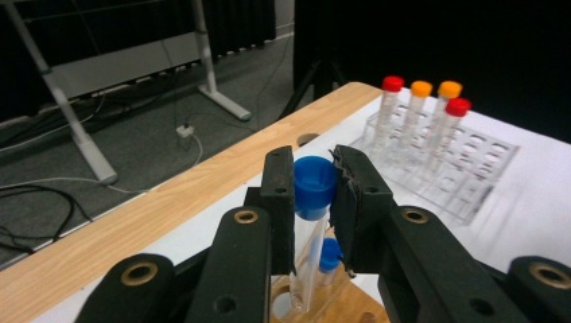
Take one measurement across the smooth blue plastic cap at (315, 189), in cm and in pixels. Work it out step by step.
Physical size ≈ 2.1 cm
Opposite edges: (315, 156), (315, 220)
Size in the image = 220 − 156 = 64 px
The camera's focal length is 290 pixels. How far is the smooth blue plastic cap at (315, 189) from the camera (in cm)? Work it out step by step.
Depth = focal length × physical size / size in the image = 290 × 2.1 / 64 = 9.5 cm
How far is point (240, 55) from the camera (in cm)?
236.7
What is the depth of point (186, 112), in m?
1.708
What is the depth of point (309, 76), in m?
1.521
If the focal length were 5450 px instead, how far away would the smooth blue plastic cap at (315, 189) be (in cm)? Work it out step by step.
Depth = focal length × physical size / size in the image = 5450 × 2.1 / 64 = 178.8 cm
